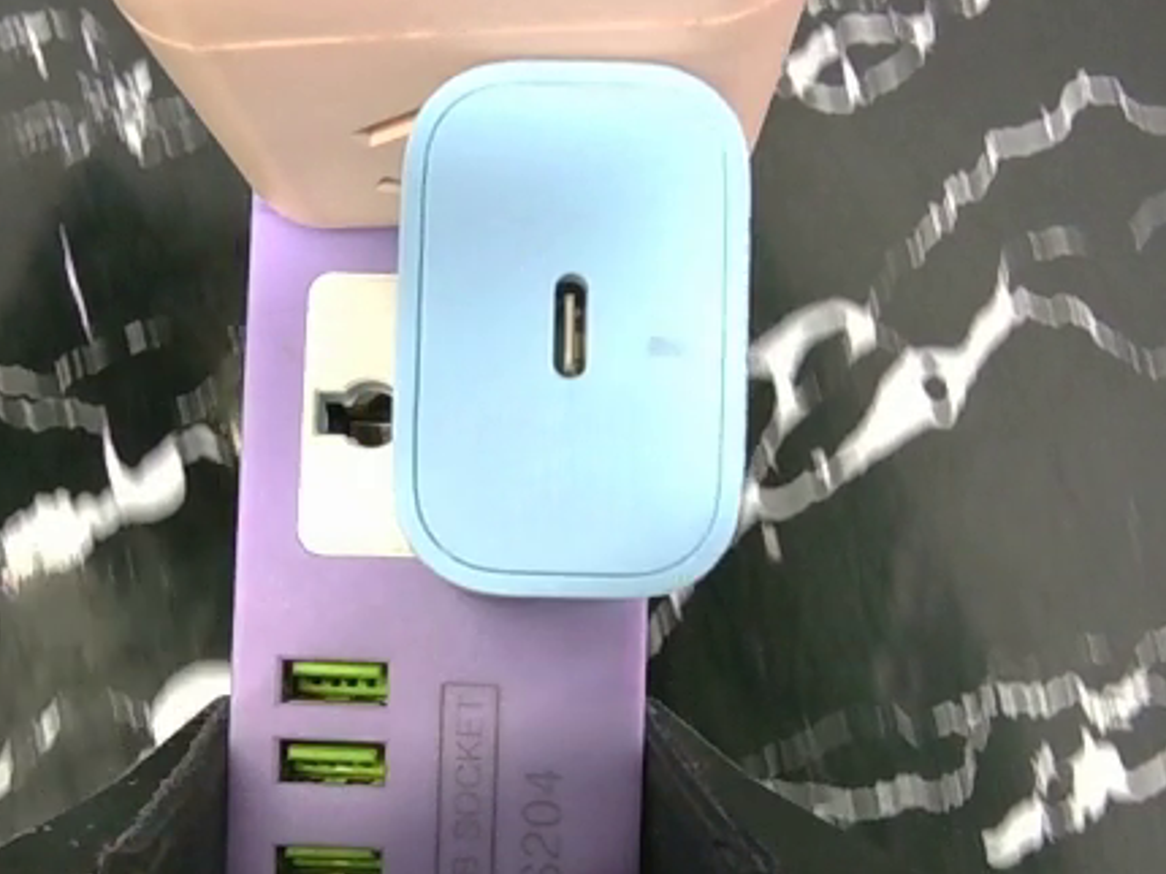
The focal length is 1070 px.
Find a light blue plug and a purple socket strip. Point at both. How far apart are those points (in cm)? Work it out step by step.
Light blue plug: pixel (568, 332), depth ≈ 8.6 cm
Purple socket strip: pixel (435, 848), depth ≈ 12.3 cm
Difference in the image plane ≈ 5.2 cm
Depth difference = 12.3 - 8.6 = 3.7 cm
Distance = √(difference in the image plane² + depth difference²) = √(5.2² + 3.7²) = 6.4 cm
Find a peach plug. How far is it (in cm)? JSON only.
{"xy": [435, 23], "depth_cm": 7.9}
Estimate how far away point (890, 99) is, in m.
0.174
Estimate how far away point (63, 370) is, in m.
0.158
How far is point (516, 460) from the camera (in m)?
0.085
